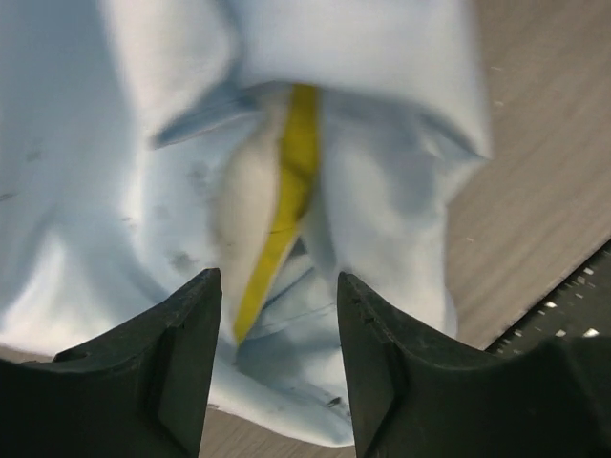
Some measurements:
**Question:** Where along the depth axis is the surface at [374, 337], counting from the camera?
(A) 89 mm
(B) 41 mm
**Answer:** A

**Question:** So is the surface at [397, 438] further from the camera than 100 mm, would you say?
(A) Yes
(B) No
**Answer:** B

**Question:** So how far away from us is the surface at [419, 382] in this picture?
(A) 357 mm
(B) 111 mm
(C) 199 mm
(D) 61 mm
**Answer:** D

